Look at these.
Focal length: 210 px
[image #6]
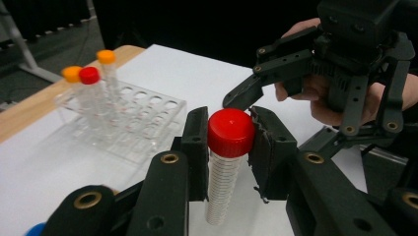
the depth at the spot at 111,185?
It's roughly 27.1 centimeters from the lens.
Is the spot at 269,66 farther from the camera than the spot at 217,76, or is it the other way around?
The spot at 217,76, by depth.
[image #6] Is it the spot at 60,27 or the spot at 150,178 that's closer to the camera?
Should be the spot at 150,178.
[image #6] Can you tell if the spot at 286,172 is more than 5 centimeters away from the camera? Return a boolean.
true
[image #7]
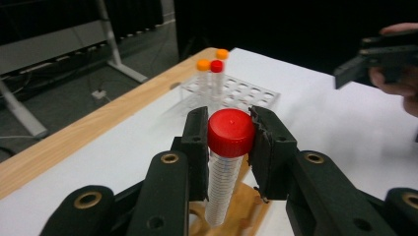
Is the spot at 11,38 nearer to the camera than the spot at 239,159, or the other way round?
The closer one is the spot at 239,159.
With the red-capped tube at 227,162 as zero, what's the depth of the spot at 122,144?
Approximately 27.1 centimeters.
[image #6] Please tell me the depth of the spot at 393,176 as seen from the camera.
Approximately 115.0 centimeters.
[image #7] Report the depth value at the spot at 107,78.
It's roughly 170.1 centimeters from the lens.
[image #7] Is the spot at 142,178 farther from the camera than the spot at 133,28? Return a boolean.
false
